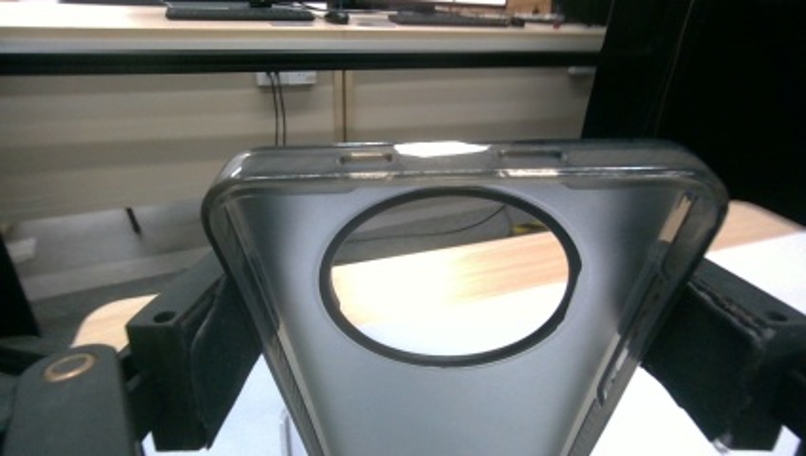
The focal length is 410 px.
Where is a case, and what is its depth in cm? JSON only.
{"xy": [626, 196], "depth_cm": 6.1}
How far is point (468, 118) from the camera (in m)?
1.58
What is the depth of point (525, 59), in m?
1.09
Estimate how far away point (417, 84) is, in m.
1.43
